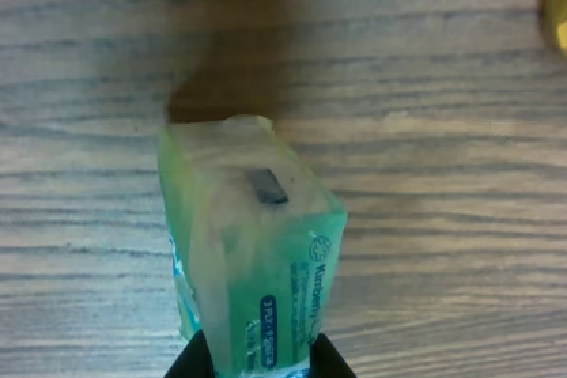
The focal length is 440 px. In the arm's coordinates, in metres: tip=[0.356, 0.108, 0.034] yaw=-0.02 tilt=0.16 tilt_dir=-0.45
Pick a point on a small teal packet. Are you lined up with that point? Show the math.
Small teal packet: at (254, 215)
Where the gripper would land: (272, 354)
Error right in the image ≈ -0.004 m
Error up in the image ≈ 0.040 m
Image right, in the arm's axes = (cos(yaw), sin(yaw)) = (cos(-0.02), sin(-0.02)) = (1.000, -0.020)
Image up, in the arm's axes = (-sin(yaw), cos(yaw)) = (0.020, 1.000)
Move = error right · image right + error up · image up = -0.004 · (1.000, -0.020) + 0.040 · (0.020, 1.000) = (-0.003, 0.040) m
New position = tip + move = (0.356, 0.108) + (-0.003, 0.040) = (0.353, 0.148) m
Distance to move = √((-0.003)² + 0.040²) = 0.040 m
Lined up (within 0.02 m)? 0.040 ≥ 0.02, so no
